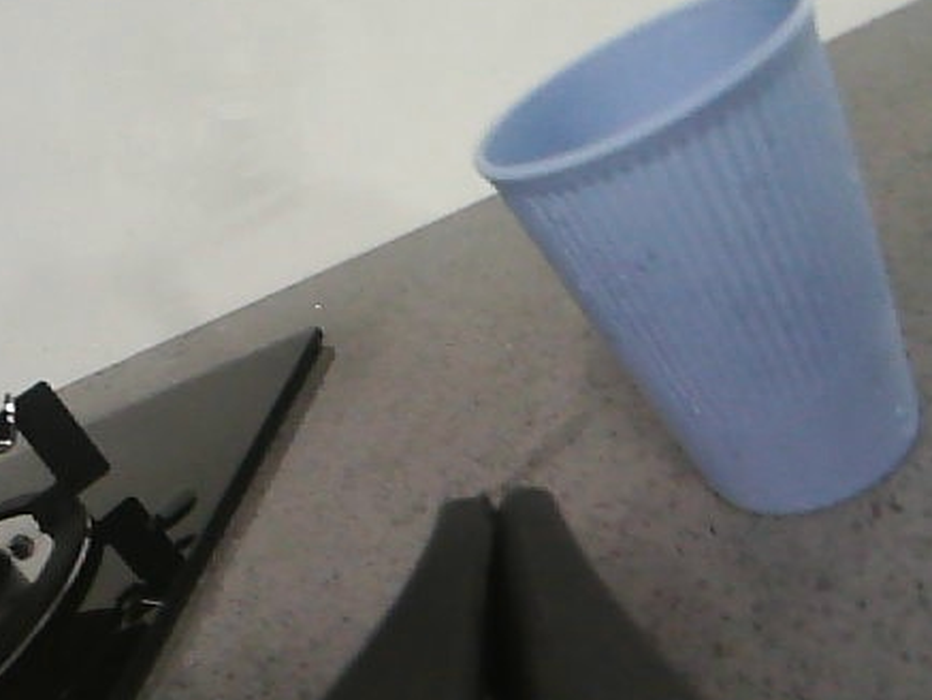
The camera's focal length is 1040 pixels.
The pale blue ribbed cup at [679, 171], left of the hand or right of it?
right
